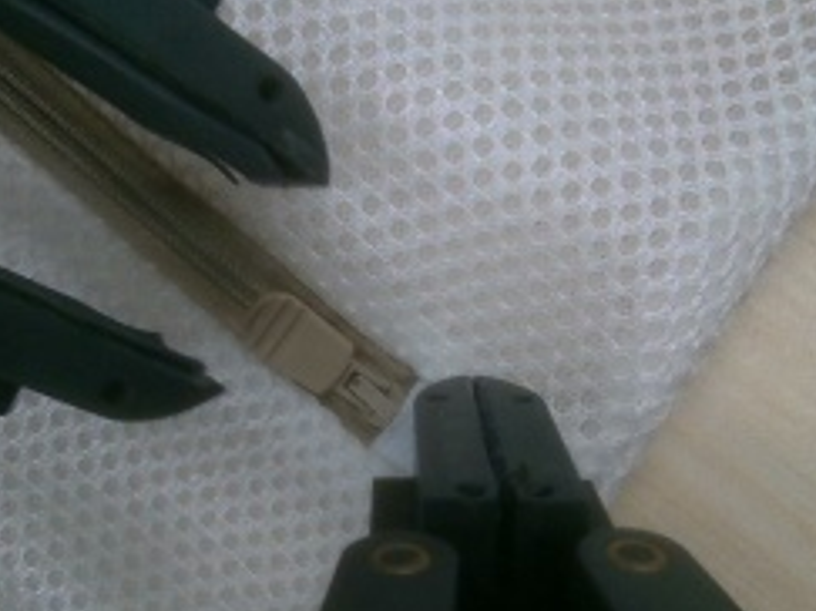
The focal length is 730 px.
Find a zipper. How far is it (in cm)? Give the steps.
Pixel: (226, 270)
Opposite edges: (101, 217), (151, 158)
Size in the image = sqrt((151 - 101)^2 + (217 - 158)^2) = 77 px
True size: about 1.3 cm
Distance from the camera = focal length * true size / size in the image = 730 * 1.3 / 77 = 12.3 cm
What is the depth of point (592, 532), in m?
0.065
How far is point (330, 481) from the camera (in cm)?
11.6
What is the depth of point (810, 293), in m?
0.110
